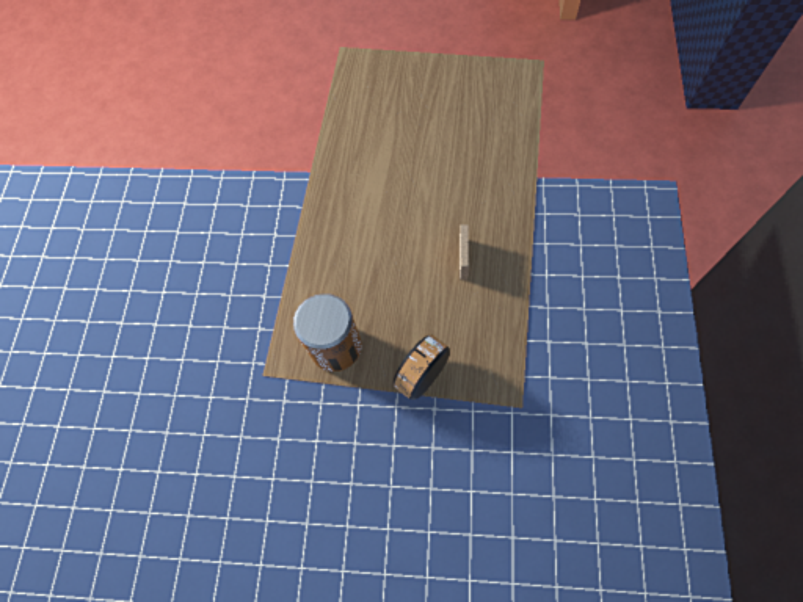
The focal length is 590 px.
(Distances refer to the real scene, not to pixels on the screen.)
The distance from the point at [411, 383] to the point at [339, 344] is 0.102 m.
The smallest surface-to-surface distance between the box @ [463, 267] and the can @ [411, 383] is 0.111 m.
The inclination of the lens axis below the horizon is 67°.
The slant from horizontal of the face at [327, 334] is 1°.
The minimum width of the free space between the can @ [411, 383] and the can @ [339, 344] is 0.069 m.
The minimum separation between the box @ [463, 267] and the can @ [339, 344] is 0.168 m.
